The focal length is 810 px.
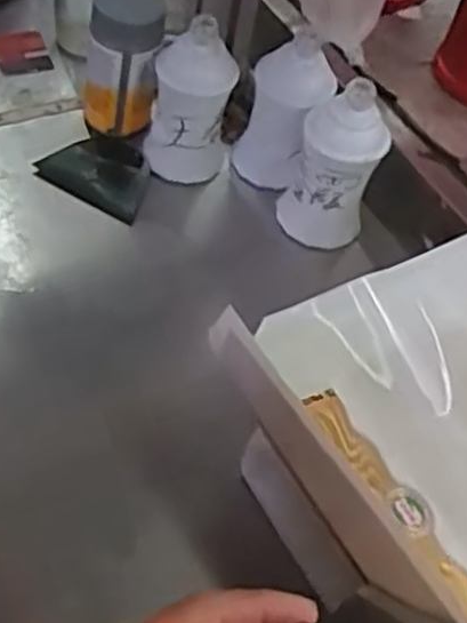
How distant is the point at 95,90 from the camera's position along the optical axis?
56.8 cm

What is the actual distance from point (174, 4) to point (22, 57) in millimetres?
133

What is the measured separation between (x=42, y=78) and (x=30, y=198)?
0.13 meters

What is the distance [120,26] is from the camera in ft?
1.73

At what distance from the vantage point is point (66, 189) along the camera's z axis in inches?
22.30

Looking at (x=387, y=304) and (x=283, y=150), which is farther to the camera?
(x=283, y=150)

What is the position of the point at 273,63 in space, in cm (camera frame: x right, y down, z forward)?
(2.7, -17.0, 54.3)

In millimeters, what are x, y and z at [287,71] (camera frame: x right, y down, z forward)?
(36, -162, 537)

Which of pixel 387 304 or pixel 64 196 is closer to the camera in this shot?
pixel 387 304

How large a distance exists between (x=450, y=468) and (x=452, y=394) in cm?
4.0

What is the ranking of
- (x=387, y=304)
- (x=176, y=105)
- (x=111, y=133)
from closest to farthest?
1. (x=387, y=304)
2. (x=176, y=105)
3. (x=111, y=133)

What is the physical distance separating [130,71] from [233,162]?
10.6 cm

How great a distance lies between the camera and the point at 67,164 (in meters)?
0.57

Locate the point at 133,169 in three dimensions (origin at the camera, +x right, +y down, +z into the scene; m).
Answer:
(-0.073, -0.104, 0.577)

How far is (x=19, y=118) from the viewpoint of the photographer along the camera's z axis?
0.60 m

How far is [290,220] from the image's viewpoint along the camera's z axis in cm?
56.8

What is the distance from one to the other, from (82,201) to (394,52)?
302 mm

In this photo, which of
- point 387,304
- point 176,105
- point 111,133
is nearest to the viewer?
point 387,304

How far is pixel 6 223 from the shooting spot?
53.6 cm

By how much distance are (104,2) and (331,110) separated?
0.17 metres

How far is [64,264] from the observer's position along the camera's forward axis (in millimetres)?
576

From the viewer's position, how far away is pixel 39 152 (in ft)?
1.90
